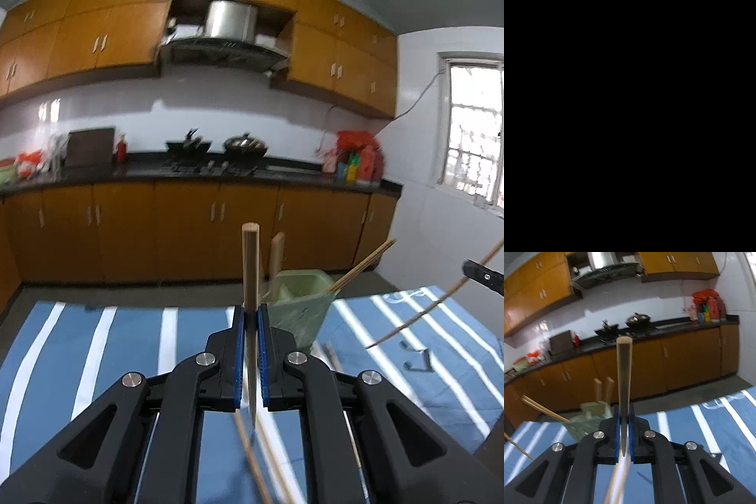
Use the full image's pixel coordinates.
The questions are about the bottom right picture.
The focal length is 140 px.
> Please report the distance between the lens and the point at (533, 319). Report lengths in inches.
61 in
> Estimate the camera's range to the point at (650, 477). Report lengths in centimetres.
26 cm
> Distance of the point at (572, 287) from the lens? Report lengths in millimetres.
1258 mm
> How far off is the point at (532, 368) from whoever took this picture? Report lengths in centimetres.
145 cm
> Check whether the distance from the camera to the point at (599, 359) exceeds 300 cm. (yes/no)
no
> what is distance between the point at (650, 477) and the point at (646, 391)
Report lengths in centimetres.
134 cm
